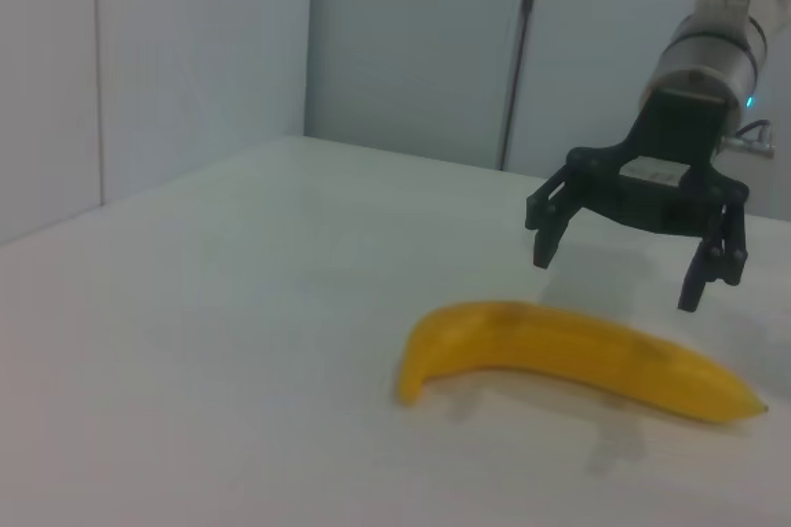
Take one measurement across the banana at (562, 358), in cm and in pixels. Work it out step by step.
Real size ≈ 17.1 cm
Edge pixels: (404, 349), (727, 369)
Size in pixels = √((727 - 404)² + (369 - 349)²) = 324 px
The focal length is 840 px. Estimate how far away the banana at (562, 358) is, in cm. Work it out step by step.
Depth = focal length × real size / size in pixels = 840 × 17.1 / 324 = 44.3 cm
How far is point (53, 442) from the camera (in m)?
0.391
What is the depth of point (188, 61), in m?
0.769
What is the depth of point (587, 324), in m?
0.473
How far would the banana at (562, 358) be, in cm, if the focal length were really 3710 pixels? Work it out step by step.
Depth = focal length × real size / size in pixels = 3710 × 17.1 / 324 = 195.8 cm
